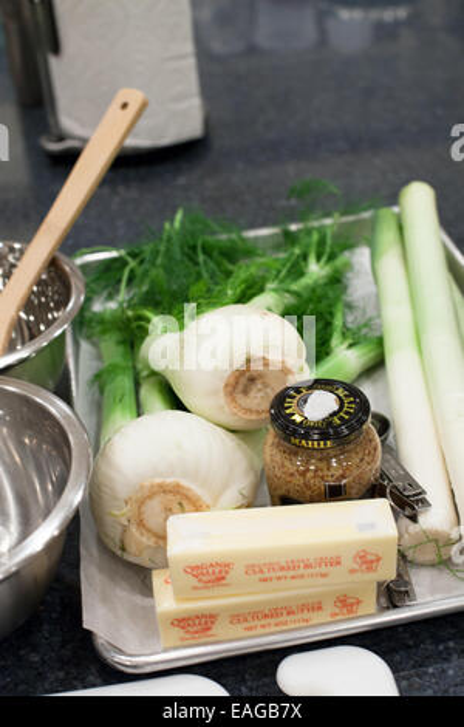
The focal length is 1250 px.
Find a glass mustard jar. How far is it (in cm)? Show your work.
Position in the image: (320, 444)
Edges: (307, 501), (336, 381)
Apparent span = √((336 − 307)² + (501 − 381)²) = 123 px
Actual span ≈ 7.0 cm
Depth = focal length × actual span / apparent span = 1250 × 7.0 / 123 = 71.1 cm
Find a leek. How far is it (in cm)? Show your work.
Position in the image: (412, 398)
Edges: (381, 212), (436, 562)
Apparent span = √((436 − 381)² + (562 − 212)²) = 354 px
Actual span ≈ 22.8 cm
Depth = focal length × actual span / apparent span = 1250 × 22.8 / 354 = 80.5 cm
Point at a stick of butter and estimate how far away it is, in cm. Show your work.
Position in the image: (280, 548)
Edges: (167, 557), (396, 537)
Apparent span = √((396 − 167)² + (557 − 537)²) = 230 px
Actual span ≈ 12.3 cm
Depth = focal length × actual span / apparent span = 1250 × 12.3 / 230 = 66.8 cm
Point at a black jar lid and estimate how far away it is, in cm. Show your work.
Position in the image: (327, 426)
Edges: (271, 418), (370, 410)
Apparent span = √((370 − 271)² + (418 − 410)²) = 99 px
Actual span ≈ 5.5 cm
Depth = focal length × actual span / apparent span = 1250 × 5.5 / 99 = 69.4 cm
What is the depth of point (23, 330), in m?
0.92
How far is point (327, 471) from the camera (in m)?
0.70
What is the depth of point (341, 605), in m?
0.69
